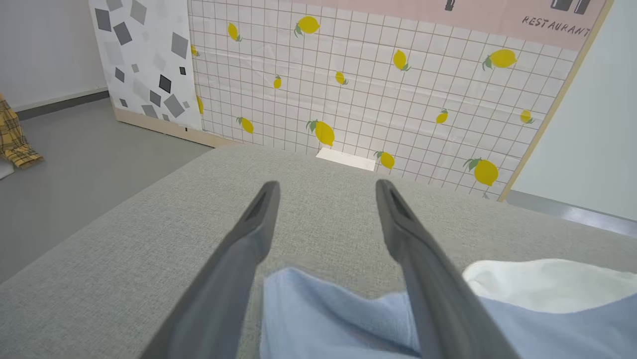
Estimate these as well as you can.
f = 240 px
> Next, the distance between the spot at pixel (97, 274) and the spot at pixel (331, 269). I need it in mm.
Roughly 211 millimetres
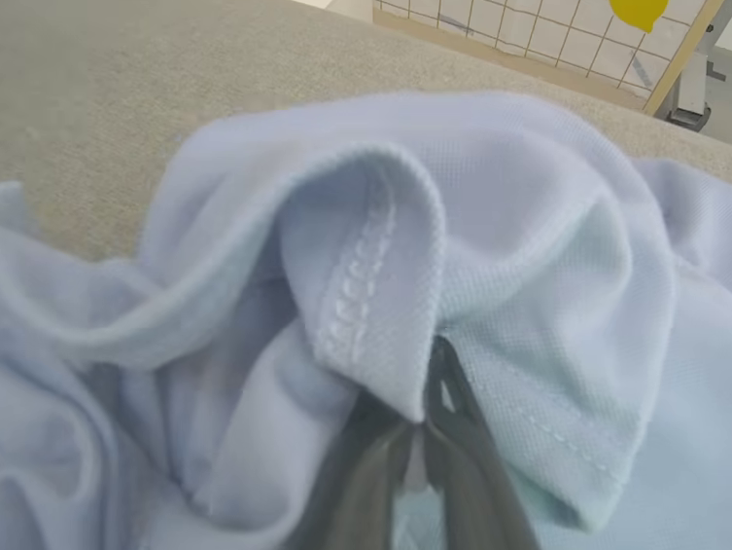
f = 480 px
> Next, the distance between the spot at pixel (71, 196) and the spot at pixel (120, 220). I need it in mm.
Roughly 26 millimetres
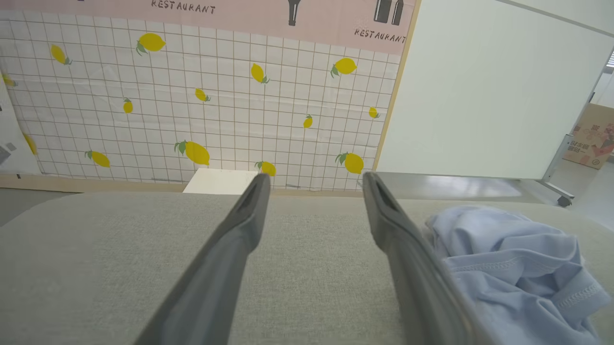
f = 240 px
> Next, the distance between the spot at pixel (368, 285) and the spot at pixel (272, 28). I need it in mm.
Roughly 712 millimetres
